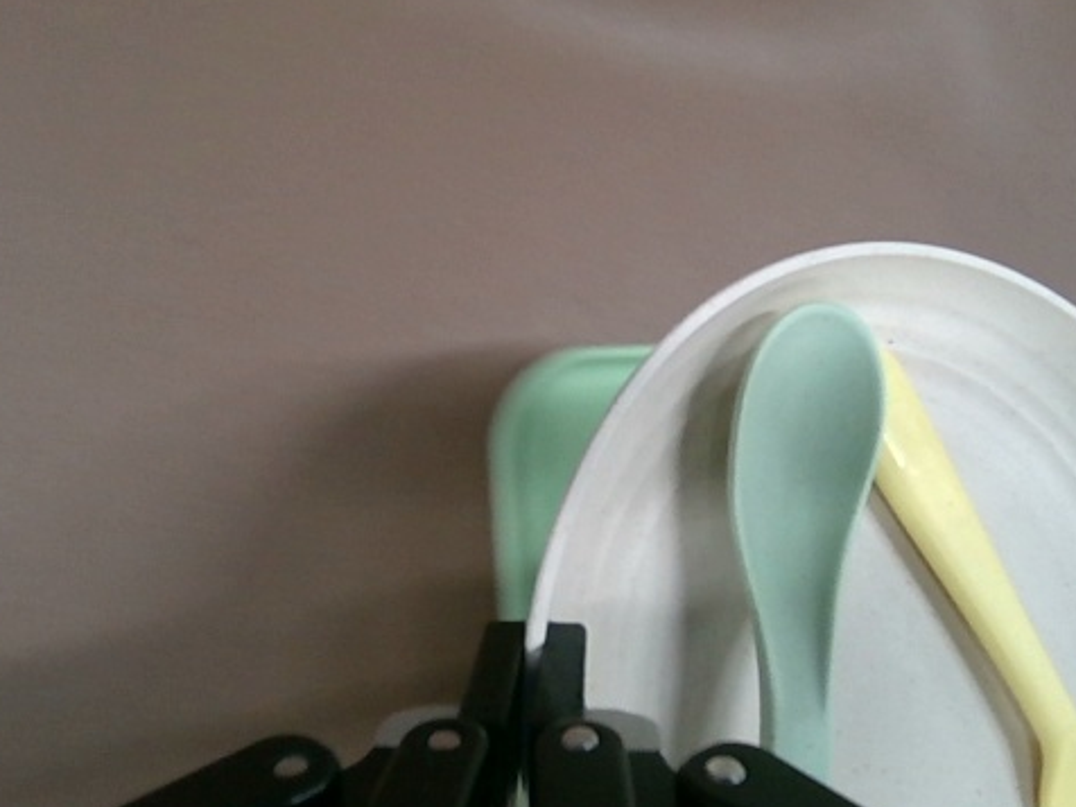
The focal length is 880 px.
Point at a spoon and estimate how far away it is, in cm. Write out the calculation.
Location: (810, 403)
Edge pixels: (761, 712), (827, 304)
Size in pixels = sqrt((827 - 761)**2 + (712 - 304)**2) = 413 px
True size ~ 8.9 cm
Depth = focal length * true size / size in pixels = 880 * 8.9 / 413 = 19.0 cm
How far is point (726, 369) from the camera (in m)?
0.19
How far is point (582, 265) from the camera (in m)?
0.31
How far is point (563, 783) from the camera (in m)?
0.11
